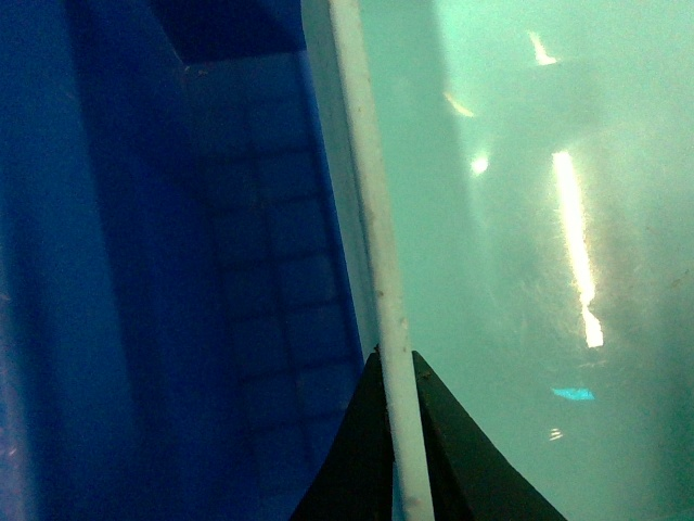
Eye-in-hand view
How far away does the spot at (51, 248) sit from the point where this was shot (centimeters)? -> 10.1
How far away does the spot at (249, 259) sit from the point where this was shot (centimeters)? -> 24.1
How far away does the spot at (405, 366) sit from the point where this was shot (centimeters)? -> 7.1
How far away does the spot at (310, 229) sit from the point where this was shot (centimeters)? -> 24.3
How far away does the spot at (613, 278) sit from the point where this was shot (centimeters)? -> 18.1
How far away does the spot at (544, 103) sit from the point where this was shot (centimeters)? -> 17.8
